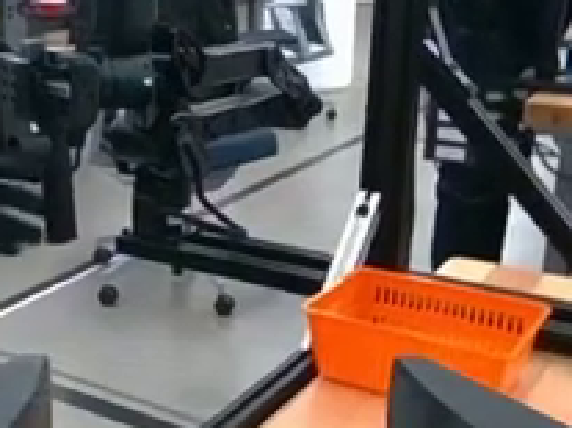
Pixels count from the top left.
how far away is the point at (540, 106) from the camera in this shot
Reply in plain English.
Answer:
Seen from the camera, the point at (540, 106) lies at a depth of 1993 mm.
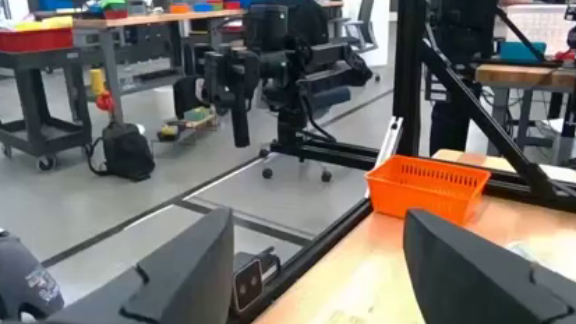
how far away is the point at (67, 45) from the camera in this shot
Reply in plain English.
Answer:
Seen from the camera, the point at (67, 45) lies at a depth of 3198 mm.
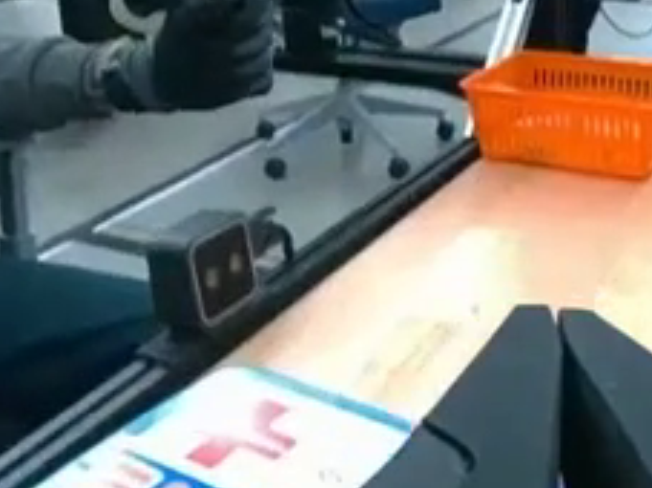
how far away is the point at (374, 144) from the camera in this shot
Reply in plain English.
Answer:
Seen from the camera, the point at (374, 144) lies at a depth of 3278 mm.
